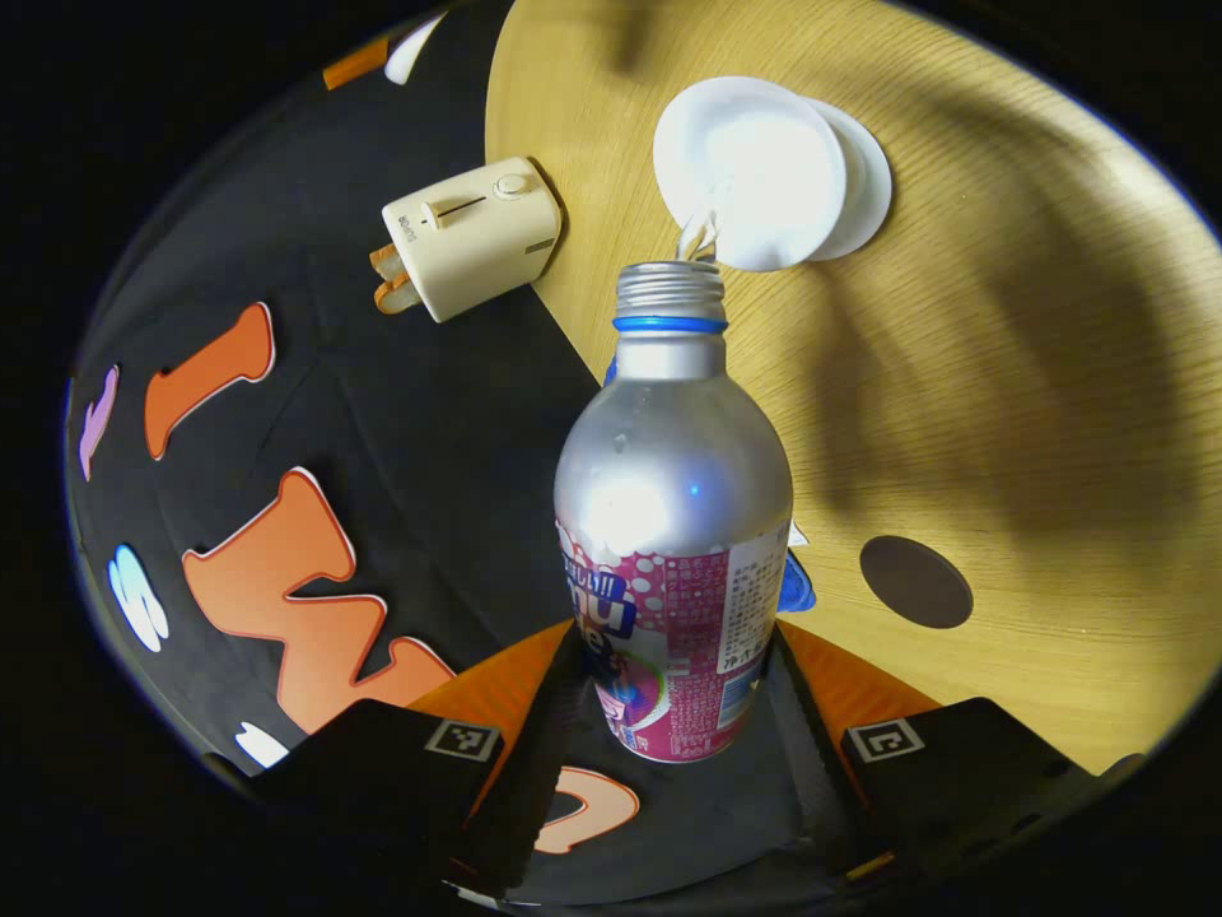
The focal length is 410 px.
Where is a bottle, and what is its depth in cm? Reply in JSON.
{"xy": [676, 475], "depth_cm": 8.2}
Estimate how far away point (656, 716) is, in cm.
10.4
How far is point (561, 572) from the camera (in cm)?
40.3
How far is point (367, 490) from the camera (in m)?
0.333
